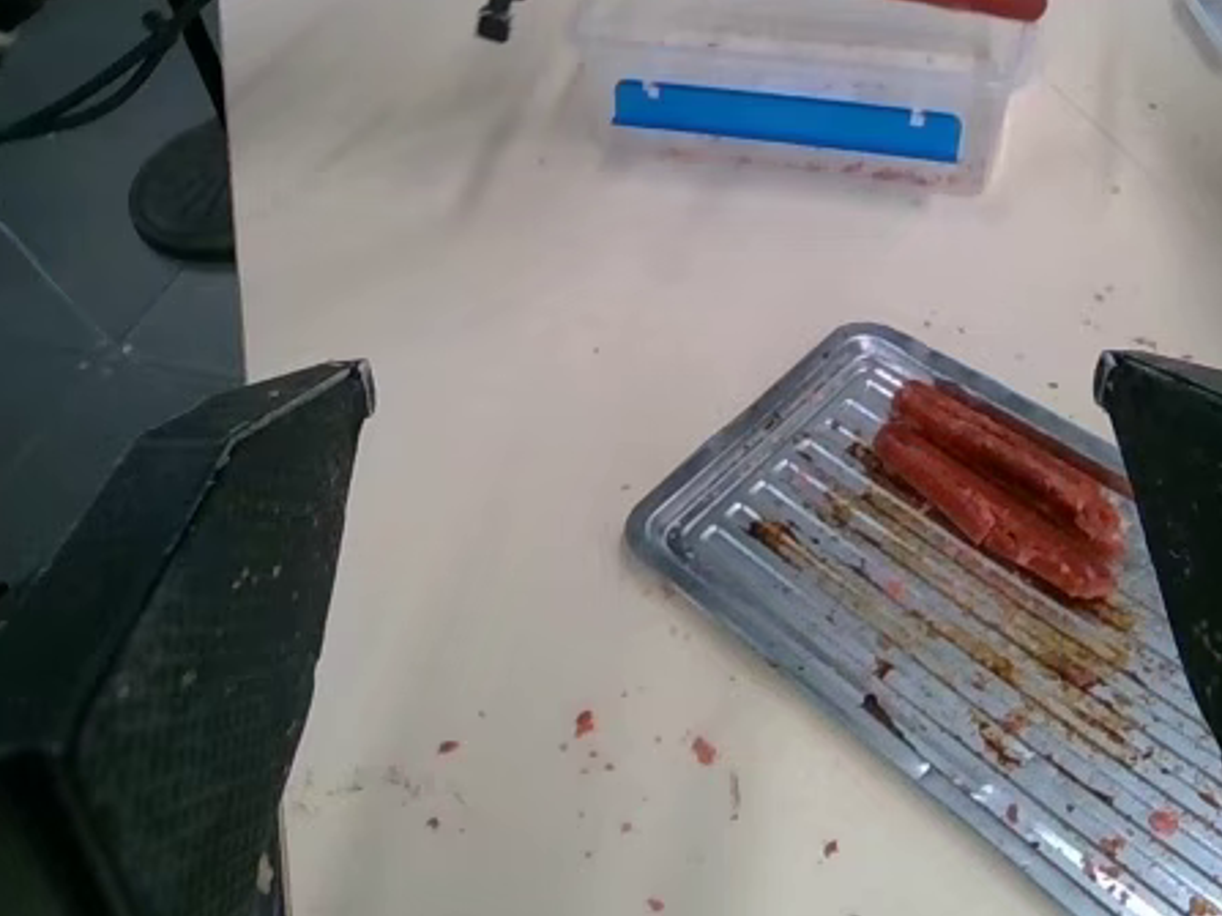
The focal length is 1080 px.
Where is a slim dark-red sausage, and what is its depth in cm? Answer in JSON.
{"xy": [985, 515], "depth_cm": 33.4}
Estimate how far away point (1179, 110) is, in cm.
50.2
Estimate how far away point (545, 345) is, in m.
0.433
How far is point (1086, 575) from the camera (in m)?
0.315
